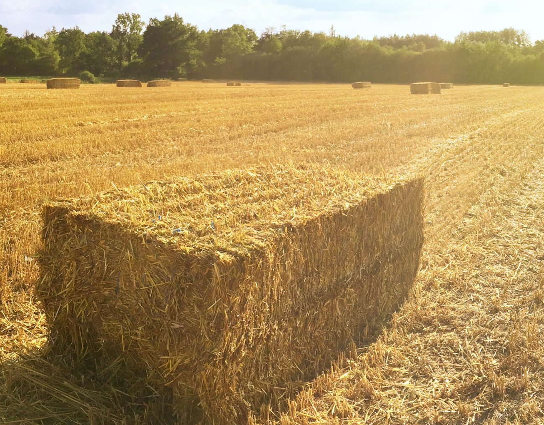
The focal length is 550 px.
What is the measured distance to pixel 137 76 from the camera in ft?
256

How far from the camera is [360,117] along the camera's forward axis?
22.7 m

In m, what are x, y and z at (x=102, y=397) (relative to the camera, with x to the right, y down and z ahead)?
(-1.24, 1.36, 4.24)

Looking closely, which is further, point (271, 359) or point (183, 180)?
point (183, 180)

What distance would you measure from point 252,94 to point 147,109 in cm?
1405

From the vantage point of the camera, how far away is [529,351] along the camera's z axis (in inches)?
190

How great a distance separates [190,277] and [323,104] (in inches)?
1002

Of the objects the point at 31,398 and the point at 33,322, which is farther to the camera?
the point at 33,322

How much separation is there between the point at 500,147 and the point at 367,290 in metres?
12.0

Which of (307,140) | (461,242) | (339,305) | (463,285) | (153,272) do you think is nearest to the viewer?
(153,272)

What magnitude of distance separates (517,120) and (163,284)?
72.7 ft

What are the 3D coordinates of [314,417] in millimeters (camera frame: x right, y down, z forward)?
(320, 1494, 4076)

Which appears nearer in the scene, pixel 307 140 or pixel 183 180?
pixel 183 180

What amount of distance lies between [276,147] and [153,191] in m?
10.3

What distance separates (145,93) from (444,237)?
28.8 meters

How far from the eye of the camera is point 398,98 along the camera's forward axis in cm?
3478

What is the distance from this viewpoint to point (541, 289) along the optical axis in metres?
6.11

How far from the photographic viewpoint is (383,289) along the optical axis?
19.0 ft

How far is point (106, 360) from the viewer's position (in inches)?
174

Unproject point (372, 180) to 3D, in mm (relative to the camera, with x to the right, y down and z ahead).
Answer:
(1150, -363, 6148)

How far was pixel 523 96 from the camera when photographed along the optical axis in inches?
1590

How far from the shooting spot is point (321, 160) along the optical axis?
13.3m

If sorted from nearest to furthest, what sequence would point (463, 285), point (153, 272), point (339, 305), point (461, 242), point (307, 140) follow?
point (153, 272) < point (339, 305) < point (463, 285) < point (461, 242) < point (307, 140)
